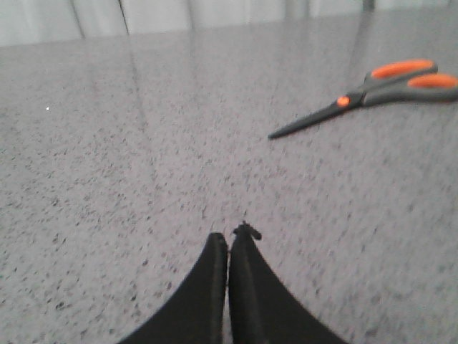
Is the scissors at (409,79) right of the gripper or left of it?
Confirmed: right.
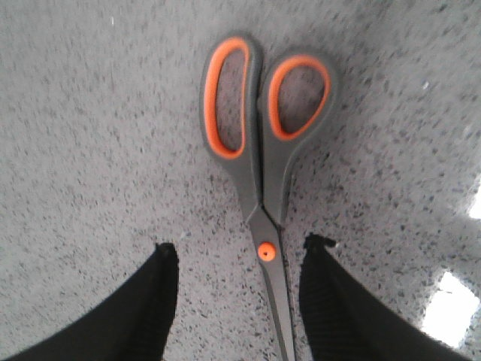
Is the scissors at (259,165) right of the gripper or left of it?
Confirmed: right.
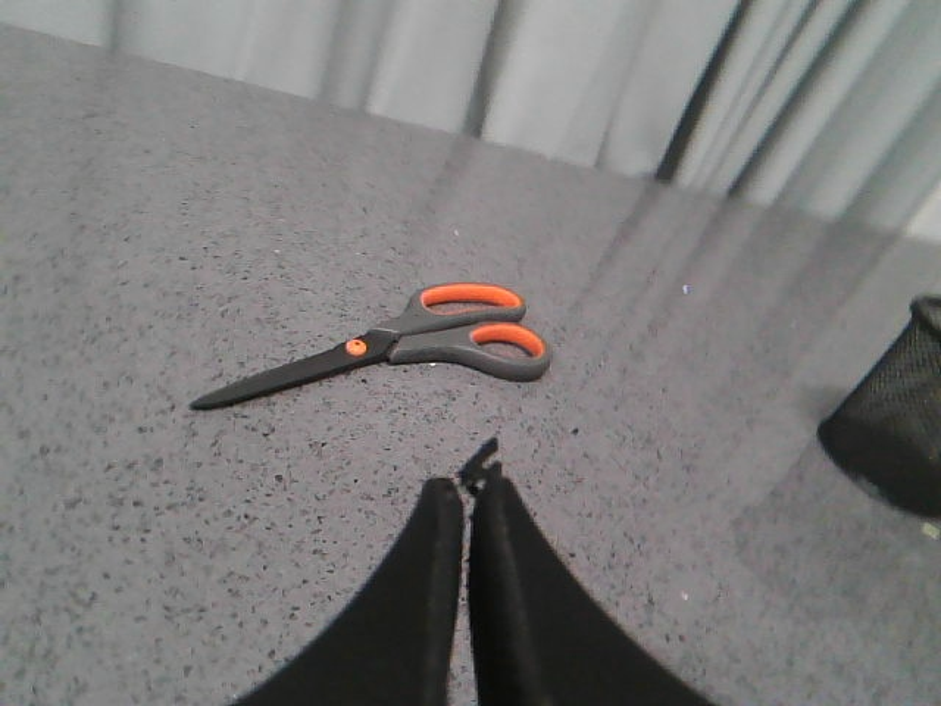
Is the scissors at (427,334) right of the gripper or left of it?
Confirmed: left.
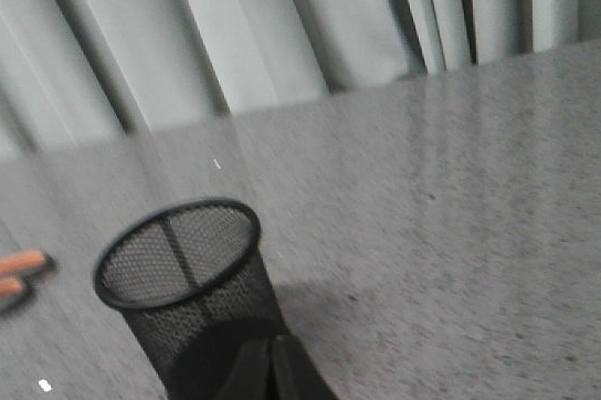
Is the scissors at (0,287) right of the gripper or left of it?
Confirmed: left.
